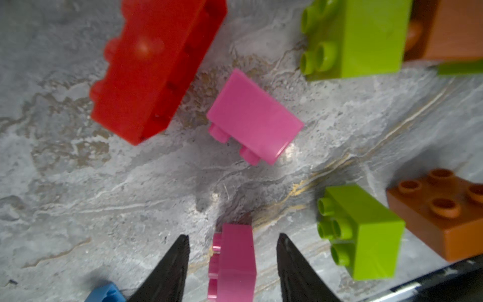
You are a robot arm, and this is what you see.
With x set to the lime green lego brick near [363, 229]'s center column, would img[:, :x] contain the pink studded plastic cube near [247, 116]'s center?
Yes.
If the picture were flipped upside down, would the lime green lego brick near [363, 229] be below the pink studded plastic cube near [247, 116]?
No.
Suppose someone pokes the lime green lego brick near [363, 229] so it slides left in the picture; does it go away from the centre or toward the centre of the frame?
Toward the centre.
Which of the pink studded plastic cube near [247, 116] or the lime green lego brick near [363, 229] would a wiper moving upward from the image's bottom border reach sooner?
The lime green lego brick.
